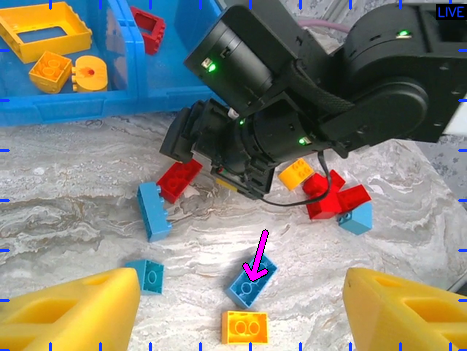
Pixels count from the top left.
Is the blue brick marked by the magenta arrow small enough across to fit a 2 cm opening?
No
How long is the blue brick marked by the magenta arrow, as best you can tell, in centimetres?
6.7 cm
